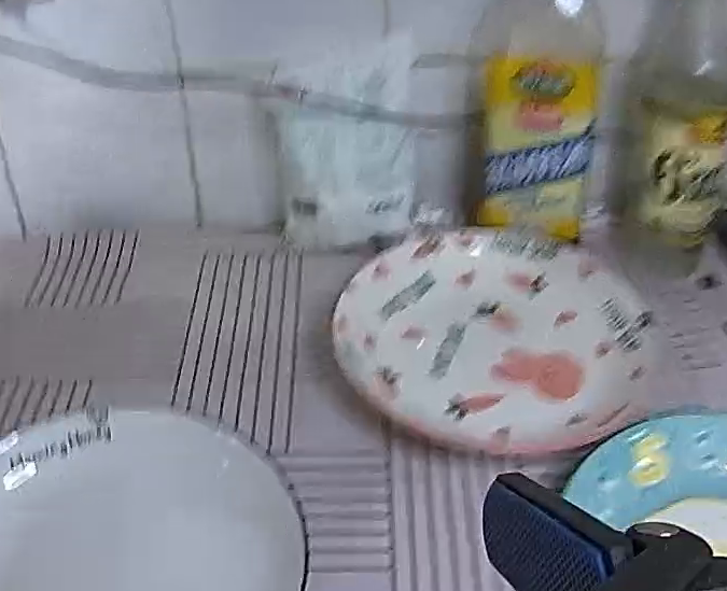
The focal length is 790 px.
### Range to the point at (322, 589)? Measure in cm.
39.5

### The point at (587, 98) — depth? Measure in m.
0.473

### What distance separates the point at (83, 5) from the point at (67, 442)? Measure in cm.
28.3

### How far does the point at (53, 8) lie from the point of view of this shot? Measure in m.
0.480

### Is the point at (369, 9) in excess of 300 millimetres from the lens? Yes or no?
Yes

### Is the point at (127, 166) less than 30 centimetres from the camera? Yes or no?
No

